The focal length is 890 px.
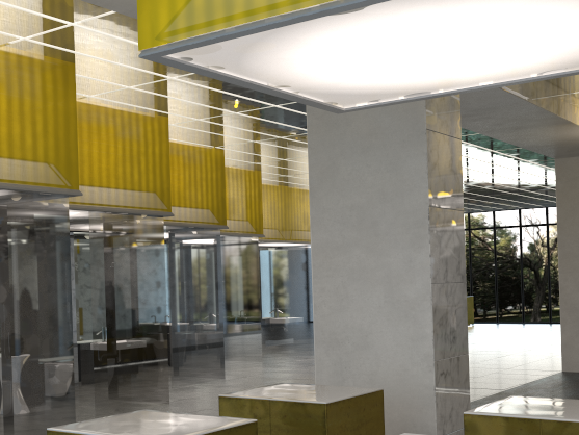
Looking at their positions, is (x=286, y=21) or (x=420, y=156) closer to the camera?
(x=286, y=21)

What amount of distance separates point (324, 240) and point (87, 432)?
20.7 ft

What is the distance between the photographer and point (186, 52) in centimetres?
680

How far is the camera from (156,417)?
8508 mm

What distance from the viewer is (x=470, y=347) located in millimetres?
34521

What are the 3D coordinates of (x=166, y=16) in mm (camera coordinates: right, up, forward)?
(-864, 1461, 6609)

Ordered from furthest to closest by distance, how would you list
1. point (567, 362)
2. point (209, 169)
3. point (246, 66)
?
point (567, 362) → point (209, 169) → point (246, 66)

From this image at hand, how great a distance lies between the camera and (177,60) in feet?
22.8

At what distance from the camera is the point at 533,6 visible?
661 centimetres

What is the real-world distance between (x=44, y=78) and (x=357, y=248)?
16.6 feet

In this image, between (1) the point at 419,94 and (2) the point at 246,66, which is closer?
(2) the point at 246,66

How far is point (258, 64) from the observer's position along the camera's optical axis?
291 inches

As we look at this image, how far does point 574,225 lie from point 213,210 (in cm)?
896

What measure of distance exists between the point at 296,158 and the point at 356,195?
13402mm

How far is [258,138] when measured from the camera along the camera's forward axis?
882 inches

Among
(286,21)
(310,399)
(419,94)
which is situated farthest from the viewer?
(310,399)

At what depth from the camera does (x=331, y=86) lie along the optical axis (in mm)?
8518

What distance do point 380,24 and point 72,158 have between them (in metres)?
7.74

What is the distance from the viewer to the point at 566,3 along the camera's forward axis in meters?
6.62

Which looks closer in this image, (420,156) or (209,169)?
(420,156)

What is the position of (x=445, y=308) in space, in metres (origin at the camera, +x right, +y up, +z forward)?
(1.97, -1.24, 13.05)

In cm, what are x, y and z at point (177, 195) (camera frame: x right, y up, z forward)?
(-259, 56, 2164)

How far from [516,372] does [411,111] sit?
1411 cm
